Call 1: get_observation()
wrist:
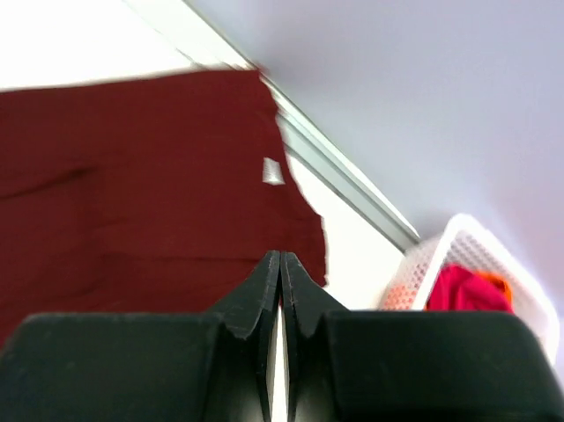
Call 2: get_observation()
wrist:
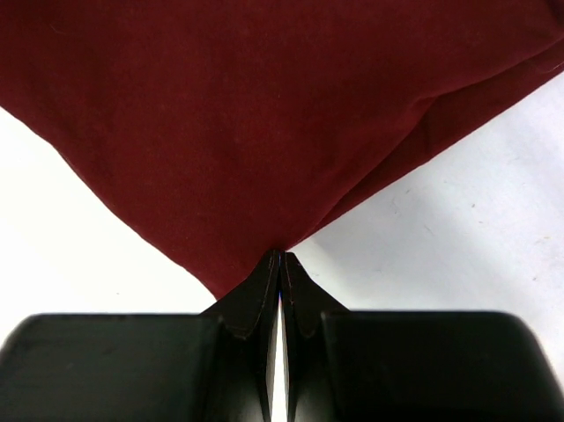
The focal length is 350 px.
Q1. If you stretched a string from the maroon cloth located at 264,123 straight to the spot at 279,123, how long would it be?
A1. 0.2 in

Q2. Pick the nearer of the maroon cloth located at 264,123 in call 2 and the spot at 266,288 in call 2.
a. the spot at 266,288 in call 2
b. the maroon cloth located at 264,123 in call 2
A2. a. the spot at 266,288 in call 2

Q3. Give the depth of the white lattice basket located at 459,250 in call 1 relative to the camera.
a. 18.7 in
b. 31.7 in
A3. a. 18.7 in

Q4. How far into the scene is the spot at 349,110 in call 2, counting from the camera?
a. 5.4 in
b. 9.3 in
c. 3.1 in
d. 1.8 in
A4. a. 5.4 in

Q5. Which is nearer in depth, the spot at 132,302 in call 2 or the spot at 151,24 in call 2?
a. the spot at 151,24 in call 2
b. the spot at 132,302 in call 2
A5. a. the spot at 151,24 in call 2

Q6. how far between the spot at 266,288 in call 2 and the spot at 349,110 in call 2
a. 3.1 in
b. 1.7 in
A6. a. 3.1 in

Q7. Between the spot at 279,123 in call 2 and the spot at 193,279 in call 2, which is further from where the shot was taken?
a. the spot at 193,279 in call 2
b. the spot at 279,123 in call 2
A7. a. the spot at 193,279 in call 2

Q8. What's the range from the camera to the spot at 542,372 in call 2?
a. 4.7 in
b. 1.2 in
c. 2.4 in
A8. b. 1.2 in

